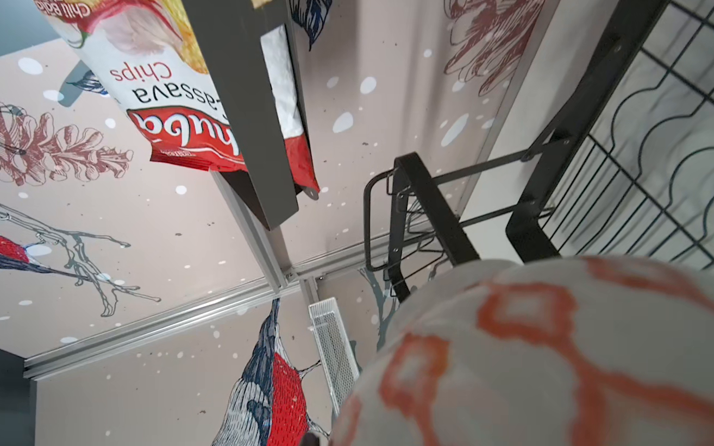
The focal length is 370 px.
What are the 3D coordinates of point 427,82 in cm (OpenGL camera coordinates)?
(9.5, 18.1, -52.4)

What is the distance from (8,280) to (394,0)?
0.658 m

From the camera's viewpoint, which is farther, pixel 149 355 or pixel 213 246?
pixel 149 355

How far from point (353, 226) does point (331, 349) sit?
23.2 cm

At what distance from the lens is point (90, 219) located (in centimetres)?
49.2

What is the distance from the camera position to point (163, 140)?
1.041ft

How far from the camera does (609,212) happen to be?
411 mm

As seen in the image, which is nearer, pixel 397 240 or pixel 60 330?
pixel 397 240

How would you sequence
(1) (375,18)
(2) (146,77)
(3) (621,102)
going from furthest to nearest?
(1) (375,18) → (3) (621,102) → (2) (146,77)

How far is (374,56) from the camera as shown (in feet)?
1.520

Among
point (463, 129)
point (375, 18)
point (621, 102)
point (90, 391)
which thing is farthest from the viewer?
point (90, 391)

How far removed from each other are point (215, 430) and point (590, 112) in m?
0.742

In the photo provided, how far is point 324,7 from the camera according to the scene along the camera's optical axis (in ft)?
1.292

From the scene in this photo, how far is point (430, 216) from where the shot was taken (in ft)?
0.894

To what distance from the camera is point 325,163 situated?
1.911 feet

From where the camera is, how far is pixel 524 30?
0.504m

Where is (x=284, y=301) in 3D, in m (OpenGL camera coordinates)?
(-0.159, -0.162, -0.781)

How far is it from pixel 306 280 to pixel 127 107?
53.9 centimetres

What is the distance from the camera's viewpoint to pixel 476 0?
1.476 feet

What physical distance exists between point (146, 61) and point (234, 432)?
2.093ft

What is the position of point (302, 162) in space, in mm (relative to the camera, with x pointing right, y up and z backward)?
(-47, 47, -312)

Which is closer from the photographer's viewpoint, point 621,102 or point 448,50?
point 621,102

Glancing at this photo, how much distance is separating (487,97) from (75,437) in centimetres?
92.9
